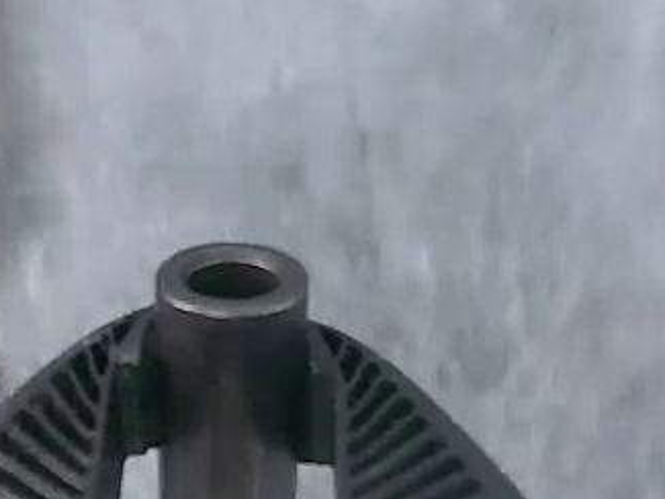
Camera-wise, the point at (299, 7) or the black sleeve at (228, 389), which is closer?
black sleeve at (228, 389)
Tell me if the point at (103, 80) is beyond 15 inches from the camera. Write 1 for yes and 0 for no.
0
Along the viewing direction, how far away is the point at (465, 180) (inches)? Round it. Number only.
7
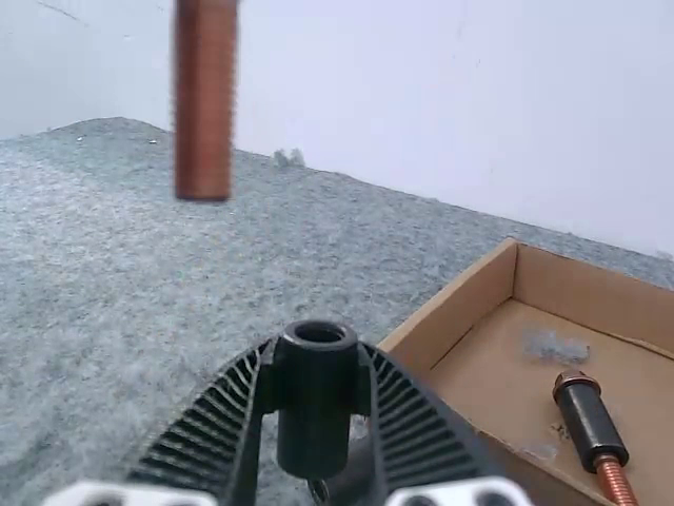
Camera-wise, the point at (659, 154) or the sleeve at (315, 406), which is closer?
sleeve at (315, 406)
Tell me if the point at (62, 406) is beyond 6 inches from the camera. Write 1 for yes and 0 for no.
1
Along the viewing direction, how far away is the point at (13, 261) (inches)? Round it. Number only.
12
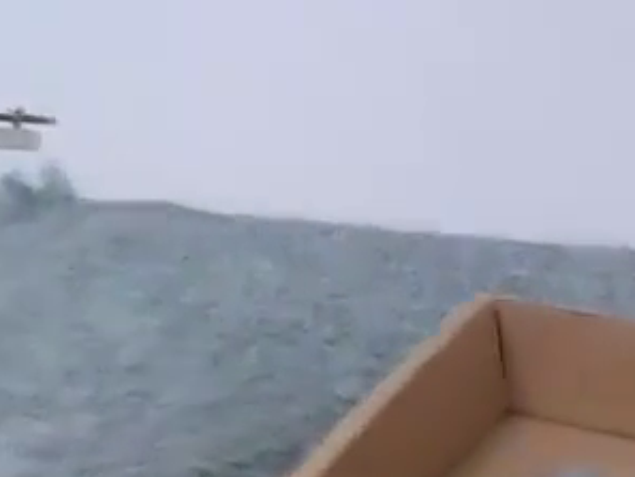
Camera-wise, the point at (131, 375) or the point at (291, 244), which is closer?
point at (131, 375)
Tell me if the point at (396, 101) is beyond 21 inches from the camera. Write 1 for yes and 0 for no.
0
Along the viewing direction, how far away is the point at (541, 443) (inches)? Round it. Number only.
11
